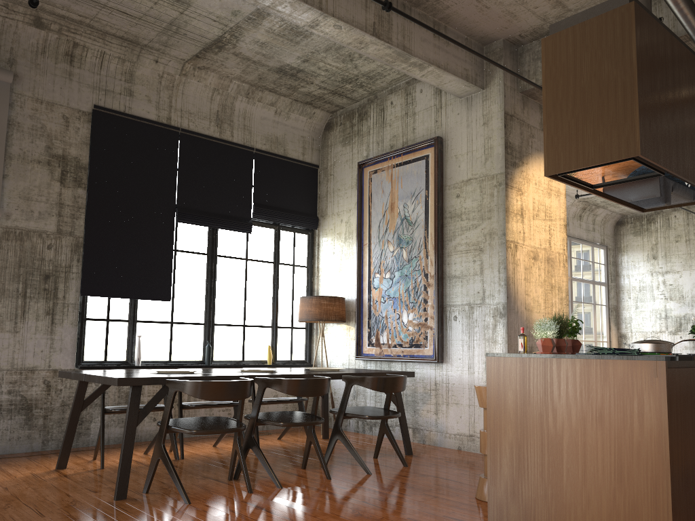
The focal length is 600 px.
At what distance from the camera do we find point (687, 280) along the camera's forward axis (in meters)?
16.2

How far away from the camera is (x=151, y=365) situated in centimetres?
822

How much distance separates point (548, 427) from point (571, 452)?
21 cm

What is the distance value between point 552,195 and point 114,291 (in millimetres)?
6064

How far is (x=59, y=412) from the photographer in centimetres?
735

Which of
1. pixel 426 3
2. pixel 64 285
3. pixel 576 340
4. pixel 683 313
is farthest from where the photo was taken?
pixel 683 313

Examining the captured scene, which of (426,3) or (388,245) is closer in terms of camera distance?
(426,3)

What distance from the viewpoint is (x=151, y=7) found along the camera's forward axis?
7150mm

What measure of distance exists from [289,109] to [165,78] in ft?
6.89

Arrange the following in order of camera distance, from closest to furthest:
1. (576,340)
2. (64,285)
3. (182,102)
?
1. (576,340)
2. (64,285)
3. (182,102)

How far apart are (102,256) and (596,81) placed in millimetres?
6267

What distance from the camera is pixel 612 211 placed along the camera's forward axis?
17109mm

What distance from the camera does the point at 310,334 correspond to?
10.1 meters

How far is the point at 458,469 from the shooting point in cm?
645

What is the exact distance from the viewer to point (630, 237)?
17.5 metres

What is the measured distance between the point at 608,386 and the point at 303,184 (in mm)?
7222

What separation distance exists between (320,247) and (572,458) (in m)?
6.88

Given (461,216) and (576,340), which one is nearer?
(576,340)

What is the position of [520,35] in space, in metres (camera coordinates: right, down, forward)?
(2.21, -3.12, 7.68)

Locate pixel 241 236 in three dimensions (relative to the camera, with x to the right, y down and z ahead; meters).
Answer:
(-1.65, -0.68, 9.37)

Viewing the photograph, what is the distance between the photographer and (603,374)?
12.3ft

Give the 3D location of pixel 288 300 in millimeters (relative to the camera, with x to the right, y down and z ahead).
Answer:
(-965, 333, 9885)

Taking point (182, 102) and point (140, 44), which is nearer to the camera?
point (140, 44)
